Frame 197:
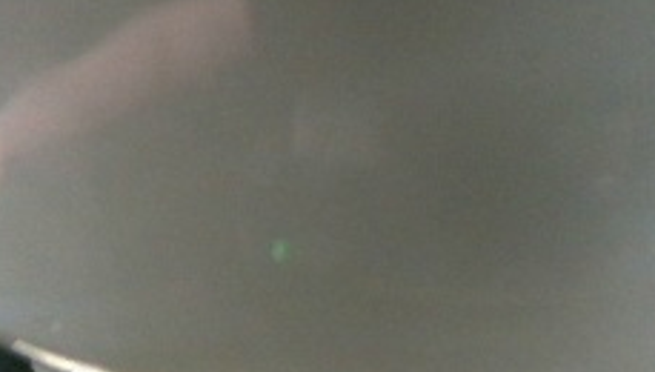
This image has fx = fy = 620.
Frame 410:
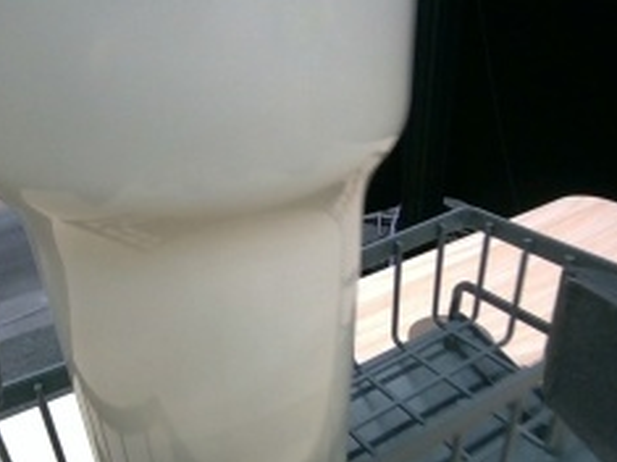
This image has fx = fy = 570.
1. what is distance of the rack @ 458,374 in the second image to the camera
The rack @ 458,374 in the second image appears at a camera distance of 278 millimetres.
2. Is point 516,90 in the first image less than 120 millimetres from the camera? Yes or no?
Yes
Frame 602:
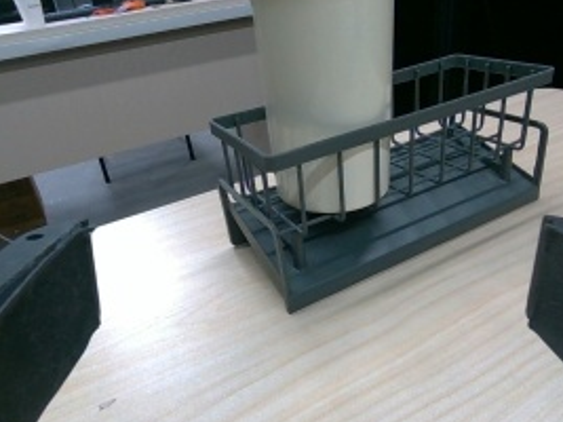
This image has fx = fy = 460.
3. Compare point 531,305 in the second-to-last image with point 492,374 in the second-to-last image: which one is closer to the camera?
Looking at point 531,305 in the second-to-last image and point 492,374 in the second-to-last image, what sits nearer the lens is point 492,374 in the second-to-last image.
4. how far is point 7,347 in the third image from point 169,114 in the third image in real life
A string stretched from point 169,114 in the third image to point 7,347 in the third image would measure 1532 millimetres.
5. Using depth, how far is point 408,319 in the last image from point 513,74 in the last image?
The distance separating point 408,319 in the last image and point 513,74 in the last image is roughly 208 millimetres.
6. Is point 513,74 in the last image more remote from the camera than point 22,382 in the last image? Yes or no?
Yes
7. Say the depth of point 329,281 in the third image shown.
The distance between the camera and point 329,281 in the third image shown comes out to 284 millimetres.
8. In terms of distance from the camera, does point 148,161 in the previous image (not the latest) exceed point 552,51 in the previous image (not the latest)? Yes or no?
No
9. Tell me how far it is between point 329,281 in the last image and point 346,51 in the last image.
The Euclidean distance from point 329,281 in the last image to point 346,51 in the last image measures 135 millimetres.
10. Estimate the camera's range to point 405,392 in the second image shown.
Looking through the camera, point 405,392 in the second image shown is about 268 millimetres away.
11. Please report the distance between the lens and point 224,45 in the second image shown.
Relative to the camera, point 224,45 in the second image shown sits at a depth of 77 millimetres.
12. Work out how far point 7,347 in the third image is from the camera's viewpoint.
The distance from the camera to point 7,347 in the third image is 64 millimetres.
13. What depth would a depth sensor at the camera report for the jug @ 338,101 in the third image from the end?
The estimated depth of the jug @ 338,101 in the third image from the end from the camera is 48 millimetres.
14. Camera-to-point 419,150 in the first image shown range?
Point 419,150 in the first image shown appears at a camera distance of 49 millimetres.
